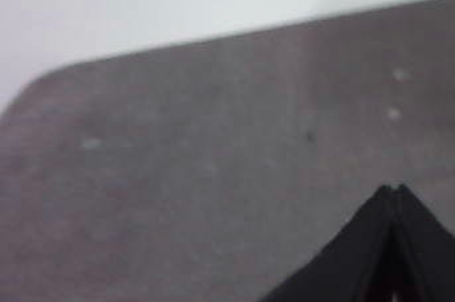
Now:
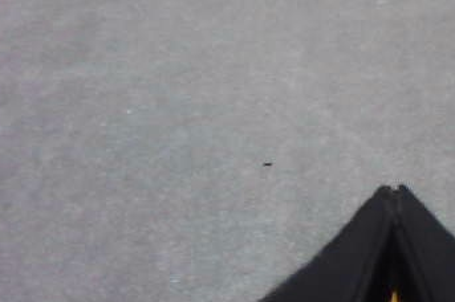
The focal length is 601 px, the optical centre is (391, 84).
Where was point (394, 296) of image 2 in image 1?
on the gripper
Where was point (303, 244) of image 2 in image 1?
out of view
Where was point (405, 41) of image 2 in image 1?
hidden
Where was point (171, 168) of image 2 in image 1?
out of view
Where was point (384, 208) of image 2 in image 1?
on the gripper
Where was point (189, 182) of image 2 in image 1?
out of view
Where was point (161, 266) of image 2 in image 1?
out of view
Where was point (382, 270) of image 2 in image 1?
on the gripper
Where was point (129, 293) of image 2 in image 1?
out of view
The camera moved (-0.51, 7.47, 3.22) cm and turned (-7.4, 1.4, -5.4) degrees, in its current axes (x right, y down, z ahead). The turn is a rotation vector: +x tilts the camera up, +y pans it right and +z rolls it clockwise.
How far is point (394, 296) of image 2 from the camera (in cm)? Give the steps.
Match in image 1: it moves with the camera, so can't triangulate
Depth ≈ 11.8 cm
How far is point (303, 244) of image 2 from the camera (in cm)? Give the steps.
Match in image 1: out of view, so can't triangulate
Depth ≈ 25.7 cm
